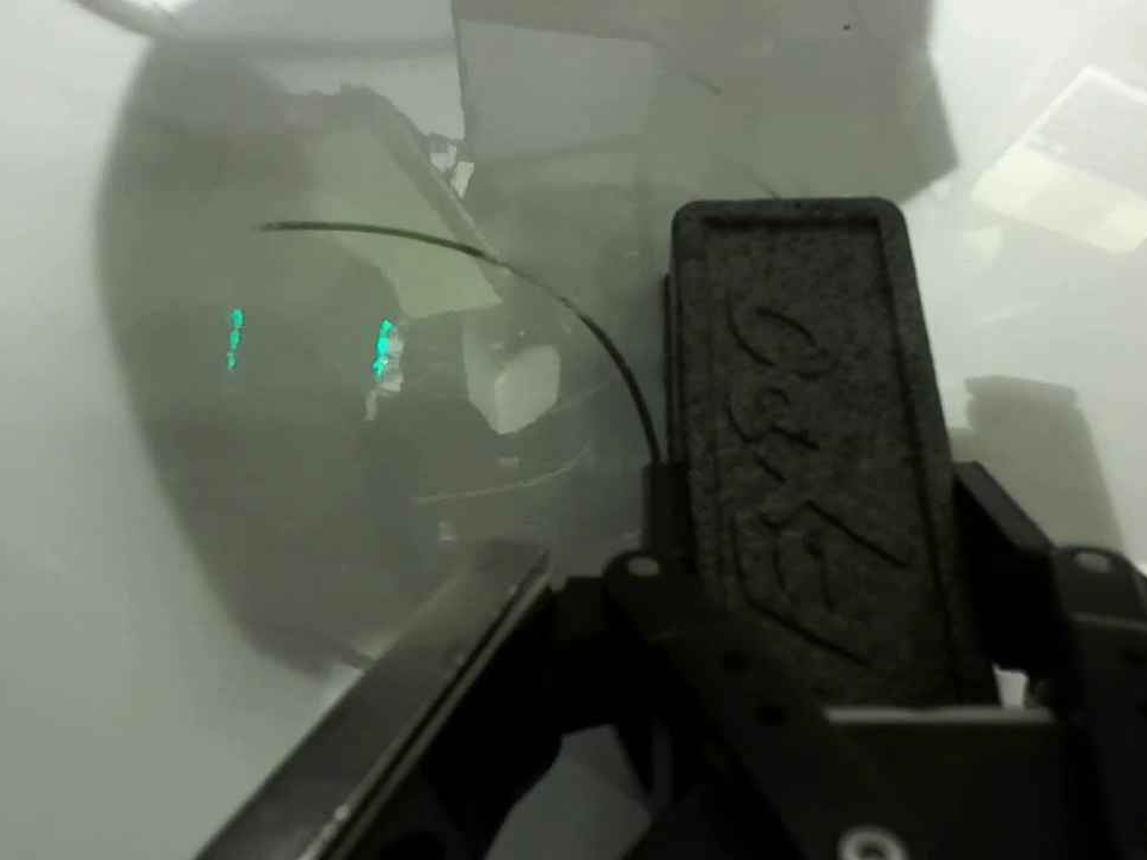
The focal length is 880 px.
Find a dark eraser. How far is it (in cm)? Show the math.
Location: (809, 394)
Edge pixels: (685, 481), (947, 432)
Apparent size = √((947 − 685)² + (481 − 432)²) = 267 px
Actual size ≈ 4.9 cm
Distance = focal length × actual size / apparent size = 880 × 4.9 / 267 = 16.1 cm
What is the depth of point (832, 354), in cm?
16.8
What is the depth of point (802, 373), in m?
0.166
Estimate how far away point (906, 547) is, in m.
0.149
